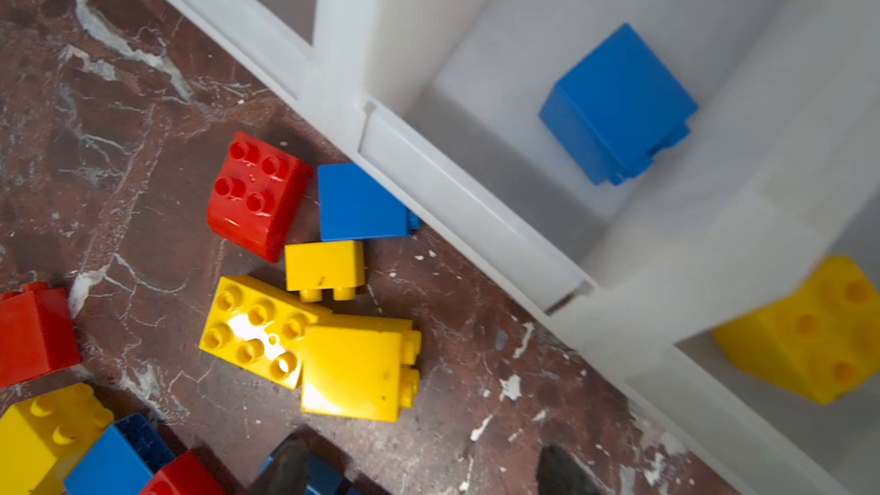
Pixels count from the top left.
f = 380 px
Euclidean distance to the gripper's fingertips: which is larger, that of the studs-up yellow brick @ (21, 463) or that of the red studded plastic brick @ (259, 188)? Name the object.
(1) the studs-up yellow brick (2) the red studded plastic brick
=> 1
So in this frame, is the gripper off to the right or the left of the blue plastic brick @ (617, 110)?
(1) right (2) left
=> 2
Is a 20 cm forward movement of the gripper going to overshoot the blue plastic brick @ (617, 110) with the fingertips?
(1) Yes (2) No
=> 1
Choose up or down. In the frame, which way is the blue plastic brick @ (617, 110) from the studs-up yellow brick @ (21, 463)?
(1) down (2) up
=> 2
